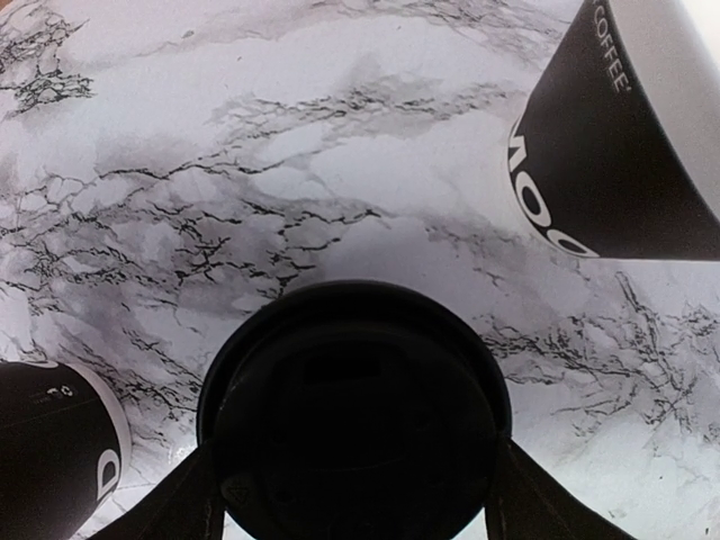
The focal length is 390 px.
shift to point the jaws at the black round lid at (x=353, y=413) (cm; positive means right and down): +0.0, -1.8
